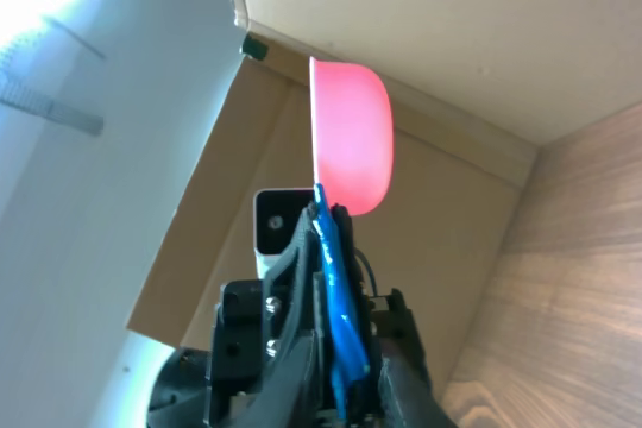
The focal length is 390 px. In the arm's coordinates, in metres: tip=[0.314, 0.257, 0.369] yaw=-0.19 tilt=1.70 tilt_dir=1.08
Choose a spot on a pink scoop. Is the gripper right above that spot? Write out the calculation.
Pink scoop: pixel (352, 119)
Where the gripper would land: (345, 354)
Offset right in the picture ~ 0.061 m
Offset up in the picture ~ 0.066 m
Picture right, in the arm's axes = (cos(yaw), sin(yaw)) = (cos(-0.19), sin(-0.19)) = (0.982, -0.189)
Picture up, in the arm's axes = (-sin(yaw), cos(yaw)) = (0.189, 0.982)
Move = offset right * picture right + offset up * picture up = 0.061 * (0.982, -0.189) + 0.066 * (0.189, 0.982) = (0.072, 0.053) m
Goal = tip + move = (0.314, 0.257) + (0.072, 0.053) = (0.386, 0.310) m
Distance to move = sqrt(0.072**2 + 0.053**2) = 0.089 m
Lined up (within 0.02 m)? 0.089 >= 0.02, so no
